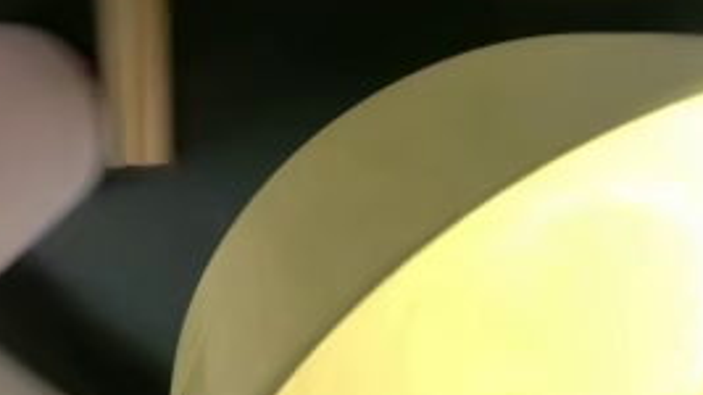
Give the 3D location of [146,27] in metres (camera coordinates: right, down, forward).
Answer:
(-0.055, -0.046, 0.226)

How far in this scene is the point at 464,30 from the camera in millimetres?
210

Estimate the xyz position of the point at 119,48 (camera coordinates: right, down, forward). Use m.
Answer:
(-0.063, -0.041, 0.229)

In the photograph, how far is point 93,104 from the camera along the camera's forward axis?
23.5 centimetres

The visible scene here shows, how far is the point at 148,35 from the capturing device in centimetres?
22.6

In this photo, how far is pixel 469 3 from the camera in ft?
0.682

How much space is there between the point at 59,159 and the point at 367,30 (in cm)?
8.4

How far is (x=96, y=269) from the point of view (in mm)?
259

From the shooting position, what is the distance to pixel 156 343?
0.855 feet

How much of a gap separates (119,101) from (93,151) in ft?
0.053

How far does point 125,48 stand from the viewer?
0.228 metres

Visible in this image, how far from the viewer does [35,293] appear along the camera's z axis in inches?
10.47

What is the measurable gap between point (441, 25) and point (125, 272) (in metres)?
0.118

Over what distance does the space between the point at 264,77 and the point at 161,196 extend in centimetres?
4.8

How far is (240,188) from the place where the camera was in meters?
0.237

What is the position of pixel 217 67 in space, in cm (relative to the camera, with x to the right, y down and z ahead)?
(-3.6, -3.5, 22.8)

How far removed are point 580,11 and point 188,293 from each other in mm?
129
